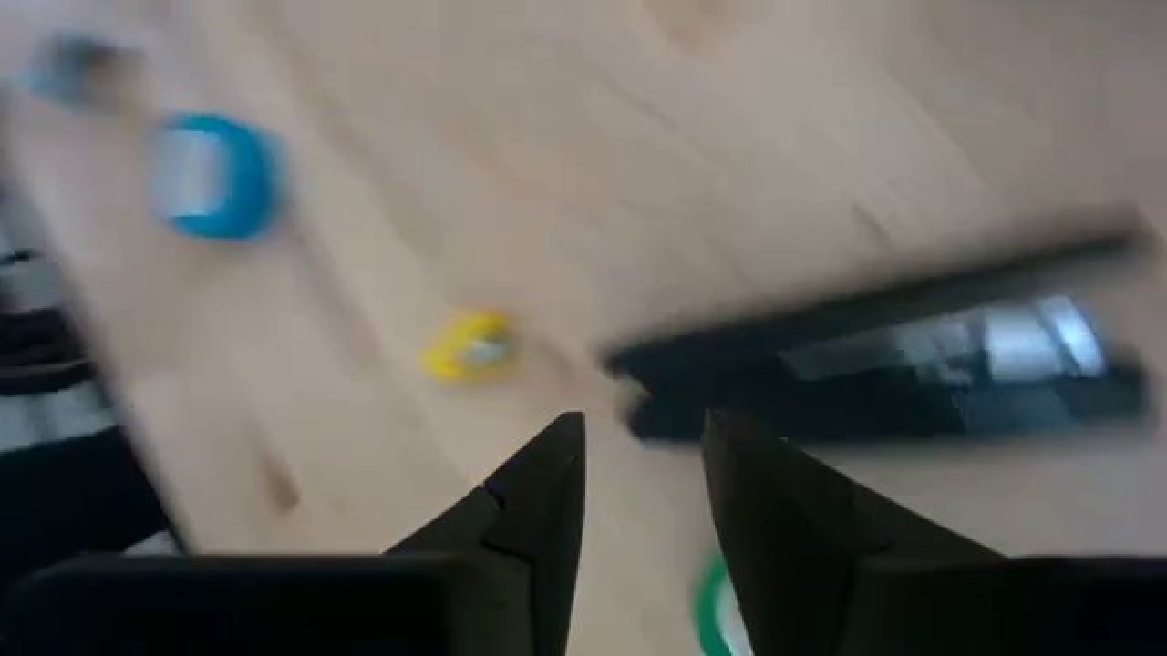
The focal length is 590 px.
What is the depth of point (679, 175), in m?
0.233
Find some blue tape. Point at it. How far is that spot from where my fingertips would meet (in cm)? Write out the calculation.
Where the fingertips would meet: at (644, 431), depth ≈ 10.9 cm
Blue tape: at (228, 215), depth ≈ 29.2 cm
Ahead = object depth − fingertip depth = 29.2 − 10.9 = 18.3 cm
Right of the fingertips ≈ -18.9 cm
Down from the fingertips ≈ -7.6 cm
Straight-line distance = √(ahead² + right² + down²) = √(18.3² + (-18.9)² + (-7.6)²) = 27.4 cm
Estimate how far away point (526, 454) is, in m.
0.085
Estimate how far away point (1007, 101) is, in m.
0.192
